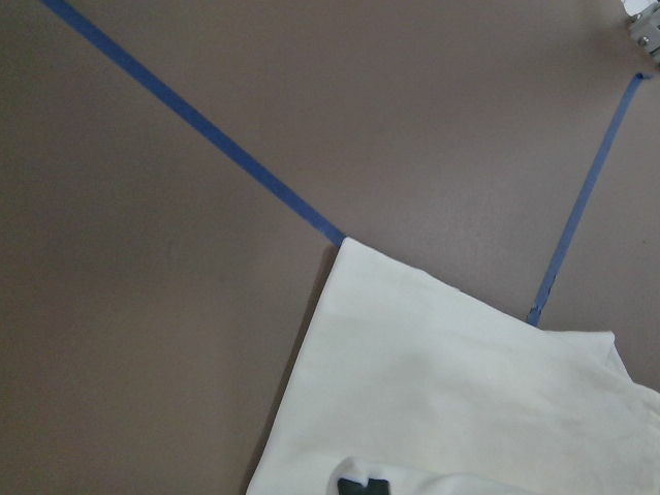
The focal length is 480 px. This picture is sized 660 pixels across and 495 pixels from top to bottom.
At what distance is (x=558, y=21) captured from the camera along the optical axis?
45.2 cm

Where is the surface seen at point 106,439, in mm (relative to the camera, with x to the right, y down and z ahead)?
(-112, 96, 240)

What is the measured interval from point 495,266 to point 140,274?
0.245 meters

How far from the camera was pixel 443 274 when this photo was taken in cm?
33.8

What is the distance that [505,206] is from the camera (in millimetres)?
375

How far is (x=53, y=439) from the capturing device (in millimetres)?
231

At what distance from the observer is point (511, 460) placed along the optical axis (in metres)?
0.320

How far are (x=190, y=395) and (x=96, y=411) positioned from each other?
0.046m

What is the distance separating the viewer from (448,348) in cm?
32.3

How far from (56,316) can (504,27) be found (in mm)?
413

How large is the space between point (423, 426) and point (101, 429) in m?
0.186

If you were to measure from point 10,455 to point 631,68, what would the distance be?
585mm

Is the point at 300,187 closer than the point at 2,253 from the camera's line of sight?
No

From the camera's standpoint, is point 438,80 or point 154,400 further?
point 438,80

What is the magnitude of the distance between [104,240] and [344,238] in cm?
14.3

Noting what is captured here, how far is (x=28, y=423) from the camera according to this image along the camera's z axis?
22.9 cm

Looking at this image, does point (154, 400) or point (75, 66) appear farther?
point (75, 66)

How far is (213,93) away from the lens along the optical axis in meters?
0.307

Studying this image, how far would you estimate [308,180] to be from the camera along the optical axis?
0.317 metres

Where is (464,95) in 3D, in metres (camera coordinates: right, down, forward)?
(0.108, -0.122, 0.387)

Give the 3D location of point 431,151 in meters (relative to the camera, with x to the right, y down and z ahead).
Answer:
(0.076, -0.072, 0.361)

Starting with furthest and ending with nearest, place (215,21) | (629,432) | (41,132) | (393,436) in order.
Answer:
(629,432) → (215,21) → (393,436) → (41,132)

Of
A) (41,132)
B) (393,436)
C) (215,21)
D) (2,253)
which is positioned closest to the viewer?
(2,253)
